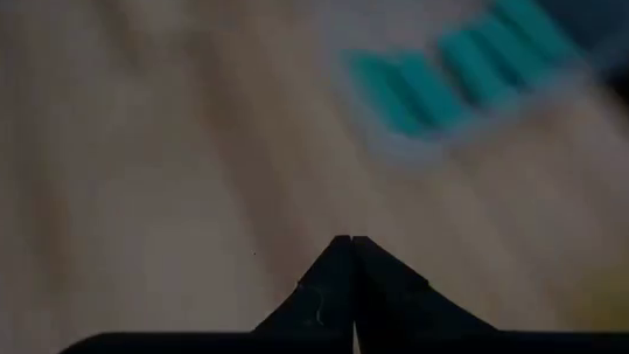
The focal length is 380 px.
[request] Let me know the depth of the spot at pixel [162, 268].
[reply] 22.5 cm
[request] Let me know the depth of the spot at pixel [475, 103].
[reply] 26.2 cm
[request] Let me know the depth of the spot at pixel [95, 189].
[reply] 24.4 cm
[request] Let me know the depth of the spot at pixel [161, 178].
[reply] 24.6 cm
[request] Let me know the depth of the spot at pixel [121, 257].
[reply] 22.8 cm
